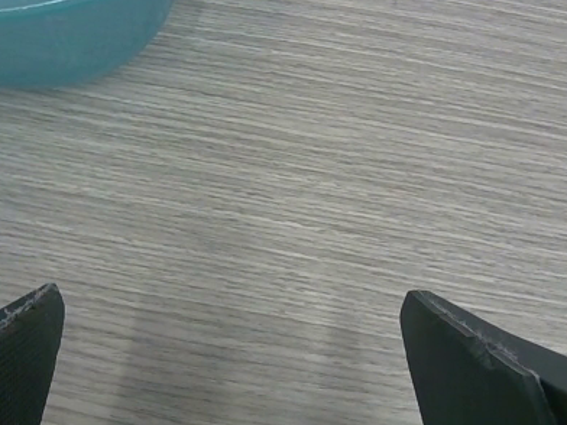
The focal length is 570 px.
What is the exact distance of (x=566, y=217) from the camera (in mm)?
231

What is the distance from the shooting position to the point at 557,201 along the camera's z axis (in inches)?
9.21

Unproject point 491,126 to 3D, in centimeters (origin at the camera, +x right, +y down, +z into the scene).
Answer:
(8.8, -3.6, 24.8)

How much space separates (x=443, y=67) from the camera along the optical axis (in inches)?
10.26

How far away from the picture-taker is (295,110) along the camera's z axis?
0.24 metres

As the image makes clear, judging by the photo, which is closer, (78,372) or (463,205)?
(78,372)

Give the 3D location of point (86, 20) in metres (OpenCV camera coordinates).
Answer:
(-0.062, -0.060, 0.176)

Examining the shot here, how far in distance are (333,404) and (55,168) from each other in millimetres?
137

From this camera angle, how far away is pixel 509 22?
277mm

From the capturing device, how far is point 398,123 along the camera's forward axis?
24.4 centimetres

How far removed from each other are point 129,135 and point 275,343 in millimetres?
103

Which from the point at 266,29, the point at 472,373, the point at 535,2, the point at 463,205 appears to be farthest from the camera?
the point at 535,2

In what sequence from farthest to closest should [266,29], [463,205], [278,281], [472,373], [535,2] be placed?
1. [535,2]
2. [266,29]
3. [463,205]
4. [278,281]
5. [472,373]

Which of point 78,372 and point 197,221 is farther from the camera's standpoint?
point 197,221

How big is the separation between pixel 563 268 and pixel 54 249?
19.1 centimetres

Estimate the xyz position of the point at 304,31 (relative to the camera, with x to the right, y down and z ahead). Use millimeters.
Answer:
(9, -82, 263)

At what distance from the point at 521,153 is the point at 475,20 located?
74 mm

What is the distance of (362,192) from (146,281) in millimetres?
90

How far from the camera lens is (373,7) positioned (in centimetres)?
27.3

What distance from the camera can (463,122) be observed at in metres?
0.25

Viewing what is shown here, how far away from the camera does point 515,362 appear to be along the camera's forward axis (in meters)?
0.10

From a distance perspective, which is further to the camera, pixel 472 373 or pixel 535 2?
pixel 535 2
